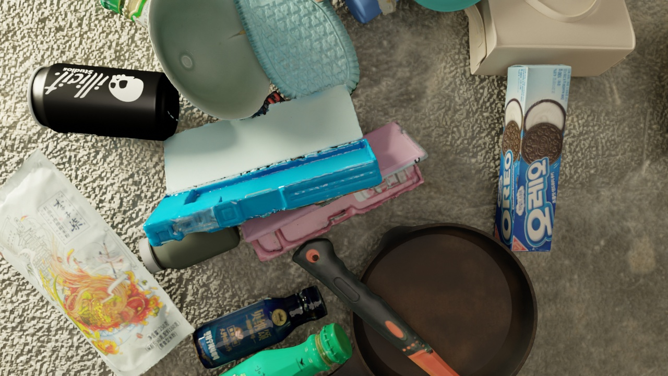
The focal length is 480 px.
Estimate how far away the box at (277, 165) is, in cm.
54.4
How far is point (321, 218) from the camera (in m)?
0.522
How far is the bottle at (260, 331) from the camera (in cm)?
58.2
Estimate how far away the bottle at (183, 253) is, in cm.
57.4
